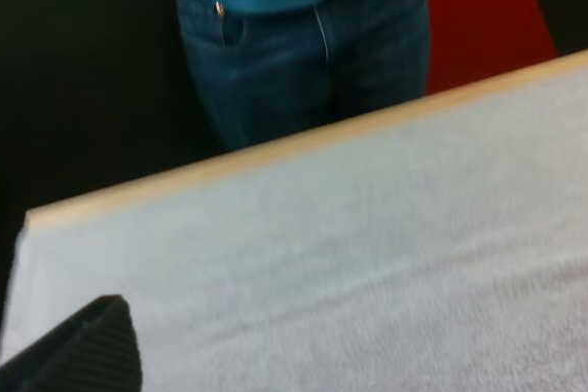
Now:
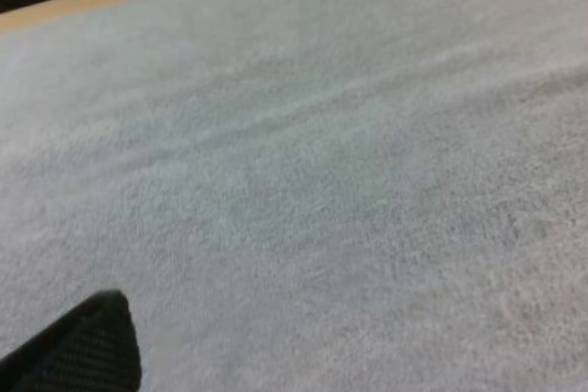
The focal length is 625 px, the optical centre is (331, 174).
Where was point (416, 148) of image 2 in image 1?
[454, 328]
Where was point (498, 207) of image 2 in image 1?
[524, 387]
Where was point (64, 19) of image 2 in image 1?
[159, 196]
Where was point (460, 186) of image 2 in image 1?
[491, 366]
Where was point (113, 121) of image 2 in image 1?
[202, 294]
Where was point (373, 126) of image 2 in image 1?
[417, 305]
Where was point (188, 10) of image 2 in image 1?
[261, 191]
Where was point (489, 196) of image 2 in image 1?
[517, 376]
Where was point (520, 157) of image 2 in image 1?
[542, 341]
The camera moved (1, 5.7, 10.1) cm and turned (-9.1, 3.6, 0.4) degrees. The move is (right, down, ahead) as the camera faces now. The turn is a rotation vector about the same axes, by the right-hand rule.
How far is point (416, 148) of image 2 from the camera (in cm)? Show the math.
Same point in image 1: (454, 328)
Lens distortion: small
Without the rotation = (454, 328) rotated by (9.1, -3.6, -0.4) degrees = (412, 224)
Disparity in y = 224 - 148 = 76 px
Pixels from centre = 224 - 174 = 50 px
Depth = (focal length * move down - pixels from centre * move ahead) / disparity = (625 * 5.7 - 50 * 10.1) / 76 = (3562.5 - 505) / 76 = 3057.5 / 76 = 40.2 cm
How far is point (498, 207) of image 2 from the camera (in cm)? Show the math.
Same point in image 1: (524, 387)
Lens distortion: small
Without the rotation = (524, 387) rotated by (9.1, -3.6, -0.4) degrees = (476, 277)
Disparity in y = 277 - 207 = 70 px
Pixels from centre = 277 - 174 = 103 px
Depth = (focal length * move down - pixels from centre * move ahead) / disparity = (625 * 5.7 - 103 * 10.1) / 70 = (3562.5 - 1040.3) / 70 = 2522.2 / 70 = 36.0 cm
